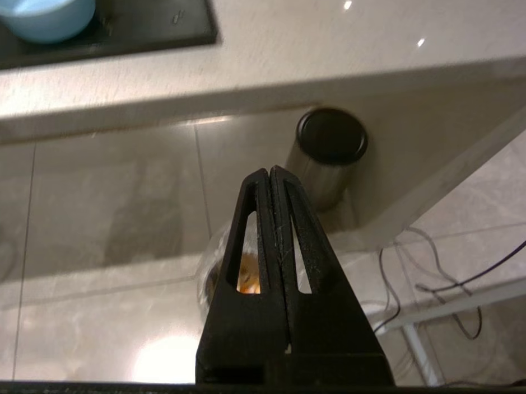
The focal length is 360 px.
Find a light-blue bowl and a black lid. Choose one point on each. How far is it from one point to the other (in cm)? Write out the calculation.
Light-blue bowl: pixel (46, 17), depth ≈ 37.8 cm
Black lid: pixel (333, 141), depth ≈ 101.0 cm
Gap across the image ≈ 46.4 cm
Depth gap = 101.0 − 37.8 = 63.2 cm
Total distance = √(gap across the image² + depth gap²) = √(46.4² + 63.2²) = 78.4 cm
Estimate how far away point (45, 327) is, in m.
1.06
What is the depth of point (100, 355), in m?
1.03
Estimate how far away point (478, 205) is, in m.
1.28
